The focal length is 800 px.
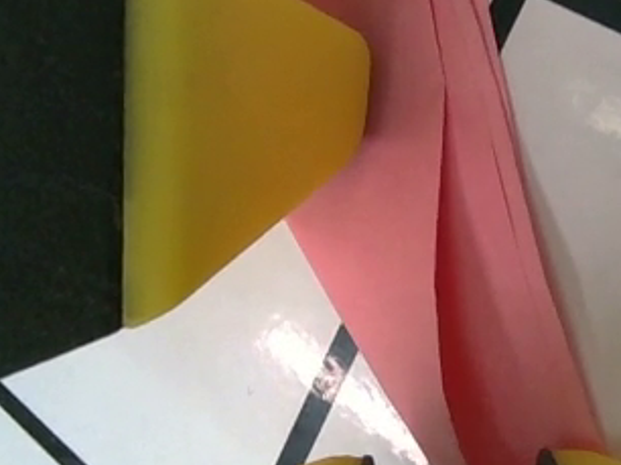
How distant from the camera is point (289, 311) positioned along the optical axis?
11.4cm

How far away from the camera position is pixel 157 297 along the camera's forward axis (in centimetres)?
7.5

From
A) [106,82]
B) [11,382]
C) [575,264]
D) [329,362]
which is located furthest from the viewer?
[11,382]

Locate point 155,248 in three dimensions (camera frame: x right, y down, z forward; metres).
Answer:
(-0.013, 0.001, 0.073)

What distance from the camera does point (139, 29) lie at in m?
0.067

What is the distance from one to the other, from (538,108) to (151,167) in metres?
0.046

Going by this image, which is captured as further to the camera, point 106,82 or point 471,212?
point 471,212

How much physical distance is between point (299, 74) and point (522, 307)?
0.038m

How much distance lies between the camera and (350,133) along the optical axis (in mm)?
96

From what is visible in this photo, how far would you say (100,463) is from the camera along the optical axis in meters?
0.138

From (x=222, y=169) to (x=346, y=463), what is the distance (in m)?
0.035

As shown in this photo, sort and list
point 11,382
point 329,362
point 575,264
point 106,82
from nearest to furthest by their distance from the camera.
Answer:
1. point 106,82
2. point 575,264
3. point 329,362
4. point 11,382

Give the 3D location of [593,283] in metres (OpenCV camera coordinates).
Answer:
(0.032, 0.006, 0.089)

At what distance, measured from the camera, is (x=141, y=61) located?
0.068 meters

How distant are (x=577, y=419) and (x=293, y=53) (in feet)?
0.172

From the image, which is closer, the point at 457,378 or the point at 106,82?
the point at 106,82

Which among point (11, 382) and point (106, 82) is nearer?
point (106, 82)

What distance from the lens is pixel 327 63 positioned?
8.8 centimetres

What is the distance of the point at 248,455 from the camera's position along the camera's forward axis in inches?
4.71

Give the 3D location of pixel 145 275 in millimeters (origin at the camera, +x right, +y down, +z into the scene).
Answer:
(-14, 4, 74)

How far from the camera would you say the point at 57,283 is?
0.071 metres
